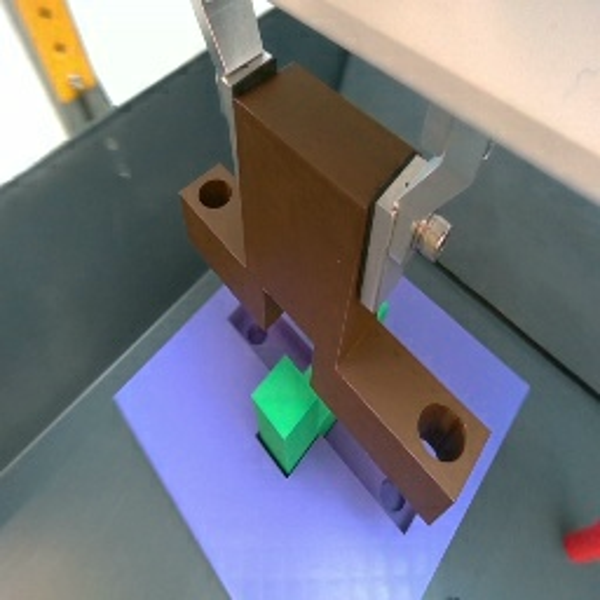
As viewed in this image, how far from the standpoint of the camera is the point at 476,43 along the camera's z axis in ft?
0.208

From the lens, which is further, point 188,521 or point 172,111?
point 172,111

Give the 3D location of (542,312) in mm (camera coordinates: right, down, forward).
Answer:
(236, 9, 343)

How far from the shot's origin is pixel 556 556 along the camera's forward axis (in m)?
0.278

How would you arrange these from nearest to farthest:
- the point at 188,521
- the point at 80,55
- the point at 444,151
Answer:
the point at 444,151 → the point at 188,521 → the point at 80,55

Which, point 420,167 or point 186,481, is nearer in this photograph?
point 420,167

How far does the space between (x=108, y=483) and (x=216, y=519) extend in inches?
4.88

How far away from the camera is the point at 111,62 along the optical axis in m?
0.338

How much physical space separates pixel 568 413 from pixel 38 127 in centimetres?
50.8

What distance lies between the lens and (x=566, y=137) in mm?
60

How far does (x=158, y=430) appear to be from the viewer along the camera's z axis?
273 mm

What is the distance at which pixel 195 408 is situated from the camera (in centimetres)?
28.0

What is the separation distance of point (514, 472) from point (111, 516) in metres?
0.337

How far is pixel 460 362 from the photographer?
0.954 ft

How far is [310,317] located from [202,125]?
0.252 metres

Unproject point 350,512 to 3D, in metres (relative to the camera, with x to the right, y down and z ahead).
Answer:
(0.038, 0.107, 0.245)

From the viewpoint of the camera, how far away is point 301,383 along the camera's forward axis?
229 millimetres

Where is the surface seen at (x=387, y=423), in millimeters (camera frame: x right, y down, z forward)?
(39, 38, 150)

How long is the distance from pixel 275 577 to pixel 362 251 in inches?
7.33

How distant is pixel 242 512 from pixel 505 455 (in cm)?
22.6

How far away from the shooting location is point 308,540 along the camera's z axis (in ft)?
0.783

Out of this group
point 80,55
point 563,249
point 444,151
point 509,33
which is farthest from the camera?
point 563,249
